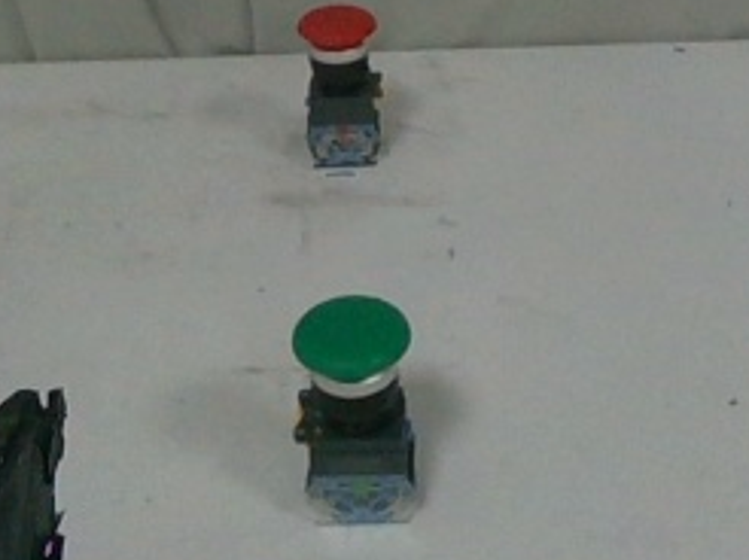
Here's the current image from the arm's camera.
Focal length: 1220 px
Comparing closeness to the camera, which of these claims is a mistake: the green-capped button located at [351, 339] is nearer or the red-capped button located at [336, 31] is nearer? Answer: The red-capped button is nearer.
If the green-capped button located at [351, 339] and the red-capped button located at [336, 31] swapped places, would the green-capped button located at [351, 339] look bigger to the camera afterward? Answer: No.
